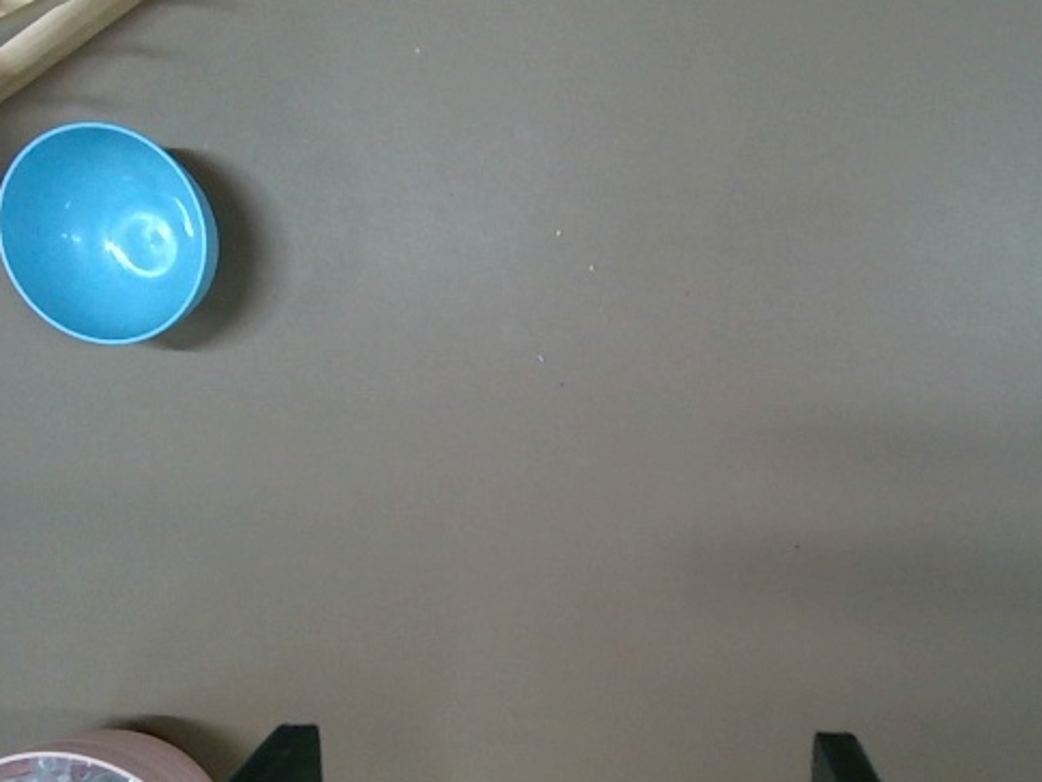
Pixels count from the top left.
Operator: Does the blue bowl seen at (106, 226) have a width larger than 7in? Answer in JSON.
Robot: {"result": false}
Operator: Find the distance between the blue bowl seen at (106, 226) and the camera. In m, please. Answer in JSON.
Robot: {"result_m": 0.556}
